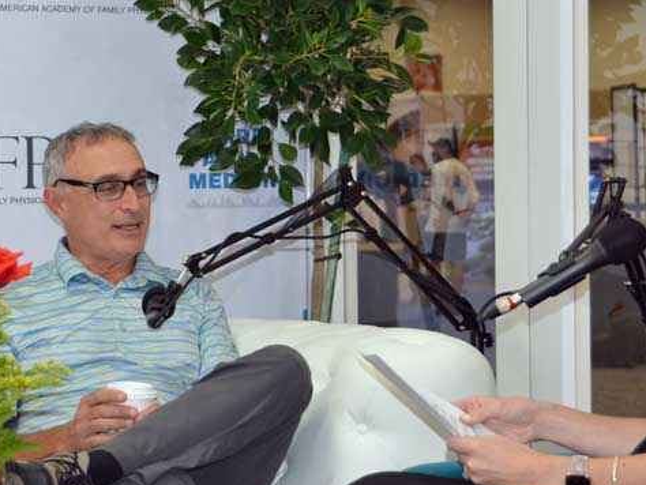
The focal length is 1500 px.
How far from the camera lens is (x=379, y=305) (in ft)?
16.3

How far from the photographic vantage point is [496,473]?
2.26 metres

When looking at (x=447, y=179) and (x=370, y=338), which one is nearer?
(x=370, y=338)

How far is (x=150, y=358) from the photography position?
3.46 metres

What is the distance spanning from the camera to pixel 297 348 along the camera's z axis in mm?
3490

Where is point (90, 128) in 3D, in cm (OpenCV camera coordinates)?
(-56, -27, 365)

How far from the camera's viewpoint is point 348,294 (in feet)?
16.8

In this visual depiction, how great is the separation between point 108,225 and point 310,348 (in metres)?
0.55

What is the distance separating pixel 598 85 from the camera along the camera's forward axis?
422 cm

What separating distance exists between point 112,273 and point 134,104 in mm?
1170

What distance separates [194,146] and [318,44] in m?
0.49

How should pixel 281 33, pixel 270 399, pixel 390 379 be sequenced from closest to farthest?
pixel 390 379 < pixel 270 399 < pixel 281 33

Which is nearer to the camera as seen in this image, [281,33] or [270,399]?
[270,399]

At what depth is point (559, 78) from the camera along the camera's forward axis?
168 inches

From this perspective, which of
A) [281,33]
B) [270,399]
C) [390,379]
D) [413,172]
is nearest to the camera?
[390,379]

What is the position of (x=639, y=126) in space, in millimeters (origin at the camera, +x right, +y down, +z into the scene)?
(876, -322, 4138)

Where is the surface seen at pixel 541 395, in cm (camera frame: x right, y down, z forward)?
(64, 45, 434)

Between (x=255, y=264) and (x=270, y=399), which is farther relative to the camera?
(x=255, y=264)

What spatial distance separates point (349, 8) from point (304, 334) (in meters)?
0.96

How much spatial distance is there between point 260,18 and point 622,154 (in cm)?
107

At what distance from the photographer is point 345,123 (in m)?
4.12

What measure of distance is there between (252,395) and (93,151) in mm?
836

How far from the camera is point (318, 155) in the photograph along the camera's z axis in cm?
422
